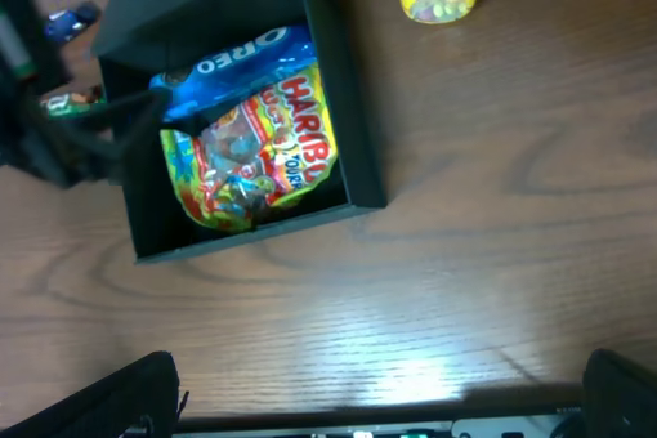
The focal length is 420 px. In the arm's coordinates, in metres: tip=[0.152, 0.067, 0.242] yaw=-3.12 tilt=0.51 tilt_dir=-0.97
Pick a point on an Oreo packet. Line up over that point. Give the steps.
Oreo packet: at (231, 65)
Where the gripper would land: (468, 270)
Offset right in the picture ≈ -0.191 m
Offset up in the picture ≈ 0.170 m
Picture right, in the arm's axes = (cos(yaw), sin(yaw)) = (cos(-3.12), sin(-3.12)) = (-1.000, -0.022)
Picture up, in the arm's axes = (-sin(yaw), cos(yaw)) = (0.022, -1.000)
Move = offset right × picture right + offset up × picture up = -0.191 × (-1.000, -0.022) + 0.170 × (0.022, -1.000) = (0.195, -0.166) m
New position = tip + move = (0.152, 0.067) + (0.195, -0.166) = (0.347, -0.099) m
Distance to move = √(0.195² + (-0.166)²) = 0.256 m
Lined up already (within 0.02 m)? 0.256 ≥ 0.02, so no
